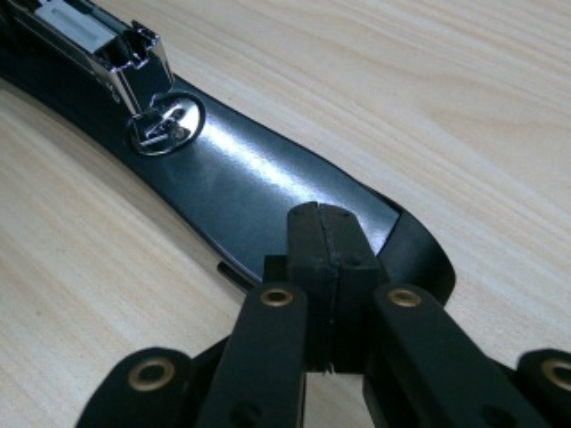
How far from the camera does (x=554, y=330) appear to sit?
118mm

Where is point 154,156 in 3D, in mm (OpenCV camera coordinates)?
(-45, -20, 132)

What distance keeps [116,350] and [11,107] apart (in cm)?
11.6

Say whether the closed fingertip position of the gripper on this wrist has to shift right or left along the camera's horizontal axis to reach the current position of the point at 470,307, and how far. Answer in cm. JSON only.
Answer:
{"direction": "right", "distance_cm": 5.0}

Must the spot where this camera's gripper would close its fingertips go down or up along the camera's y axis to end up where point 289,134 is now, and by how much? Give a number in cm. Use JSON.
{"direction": "up", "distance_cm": 3.8}

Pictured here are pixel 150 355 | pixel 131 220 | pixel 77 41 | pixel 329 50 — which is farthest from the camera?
pixel 329 50

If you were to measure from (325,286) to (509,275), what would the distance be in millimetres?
82

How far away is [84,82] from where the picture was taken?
0.14 meters

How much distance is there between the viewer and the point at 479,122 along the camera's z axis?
153 millimetres

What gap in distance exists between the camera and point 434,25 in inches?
6.96

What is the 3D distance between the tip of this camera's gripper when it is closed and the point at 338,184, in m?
0.02

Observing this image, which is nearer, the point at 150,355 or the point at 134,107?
the point at 150,355

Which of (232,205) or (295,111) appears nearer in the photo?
(232,205)

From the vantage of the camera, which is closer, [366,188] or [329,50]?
[366,188]

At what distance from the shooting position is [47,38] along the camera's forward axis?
0.420 ft

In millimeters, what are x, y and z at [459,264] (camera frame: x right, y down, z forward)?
(57, 17, 128)

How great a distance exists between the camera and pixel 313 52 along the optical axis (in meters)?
0.17

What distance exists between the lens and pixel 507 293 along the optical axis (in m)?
0.12

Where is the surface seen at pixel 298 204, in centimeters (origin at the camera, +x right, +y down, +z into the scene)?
(0.4, -0.3, 12.1)

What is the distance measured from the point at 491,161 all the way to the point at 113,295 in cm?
14.2

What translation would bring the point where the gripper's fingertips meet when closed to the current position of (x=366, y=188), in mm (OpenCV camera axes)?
(18, -15, 12)

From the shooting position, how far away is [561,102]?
0.513 ft

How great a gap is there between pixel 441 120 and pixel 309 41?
0.223 feet

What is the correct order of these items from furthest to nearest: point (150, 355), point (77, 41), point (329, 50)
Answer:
point (329, 50) > point (77, 41) > point (150, 355)

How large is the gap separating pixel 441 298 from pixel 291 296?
0.07 meters

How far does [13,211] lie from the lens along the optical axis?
140mm

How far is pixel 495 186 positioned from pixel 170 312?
0.12 m
